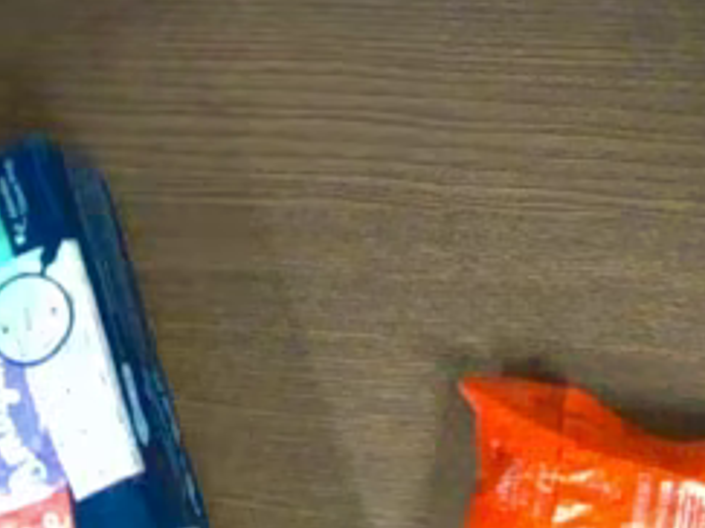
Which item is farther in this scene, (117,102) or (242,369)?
(117,102)

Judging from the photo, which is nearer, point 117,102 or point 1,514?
point 1,514

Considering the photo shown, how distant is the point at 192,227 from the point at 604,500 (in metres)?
0.17

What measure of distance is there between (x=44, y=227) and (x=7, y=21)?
12.3cm

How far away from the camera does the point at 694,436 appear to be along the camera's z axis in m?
0.29

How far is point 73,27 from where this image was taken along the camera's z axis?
369 mm

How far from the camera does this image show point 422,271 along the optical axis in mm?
322

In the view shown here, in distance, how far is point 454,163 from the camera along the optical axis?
12.89 inches

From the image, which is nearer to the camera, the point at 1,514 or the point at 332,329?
the point at 1,514

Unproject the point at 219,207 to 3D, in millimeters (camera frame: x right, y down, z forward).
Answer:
(-46, -20, 342)

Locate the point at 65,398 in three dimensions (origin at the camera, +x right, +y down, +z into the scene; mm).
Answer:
(-82, 40, 280)

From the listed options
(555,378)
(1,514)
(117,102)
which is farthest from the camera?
(117,102)

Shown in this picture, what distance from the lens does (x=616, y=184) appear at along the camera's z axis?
314mm

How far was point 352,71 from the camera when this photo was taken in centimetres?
34.2

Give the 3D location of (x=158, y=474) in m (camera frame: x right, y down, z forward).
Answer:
(-0.057, 0.063, 0.283)

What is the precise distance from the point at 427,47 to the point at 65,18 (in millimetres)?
139

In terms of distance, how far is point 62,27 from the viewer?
370 millimetres

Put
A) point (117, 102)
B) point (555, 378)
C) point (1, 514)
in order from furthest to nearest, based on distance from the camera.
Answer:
point (117, 102)
point (555, 378)
point (1, 514)

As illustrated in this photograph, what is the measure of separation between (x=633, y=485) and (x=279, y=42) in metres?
0.20

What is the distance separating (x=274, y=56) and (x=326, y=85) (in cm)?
2.3

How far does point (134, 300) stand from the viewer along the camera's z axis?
1.081 feet

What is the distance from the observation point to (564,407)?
0.28 meters

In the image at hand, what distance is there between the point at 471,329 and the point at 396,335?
2.6cm
